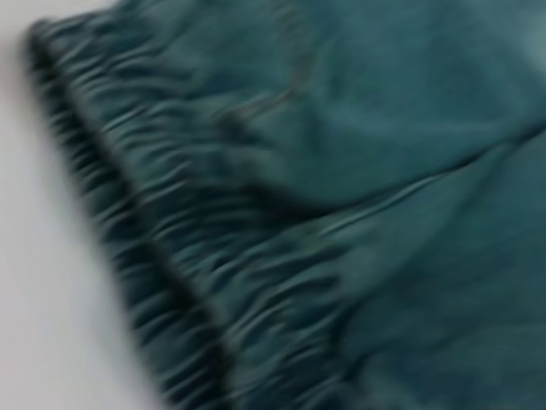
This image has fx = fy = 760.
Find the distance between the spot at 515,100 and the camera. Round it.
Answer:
33 centimeters
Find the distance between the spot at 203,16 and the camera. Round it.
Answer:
29 centimeters
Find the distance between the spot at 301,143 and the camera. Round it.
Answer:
27 centimeters
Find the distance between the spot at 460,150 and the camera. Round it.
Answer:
30 centimeters
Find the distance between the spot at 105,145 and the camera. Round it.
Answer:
24 centimeters
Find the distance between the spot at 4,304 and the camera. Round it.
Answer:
21 centimeters
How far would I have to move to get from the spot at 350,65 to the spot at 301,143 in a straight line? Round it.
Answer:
5 centimeters
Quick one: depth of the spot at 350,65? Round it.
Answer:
31 centimeters
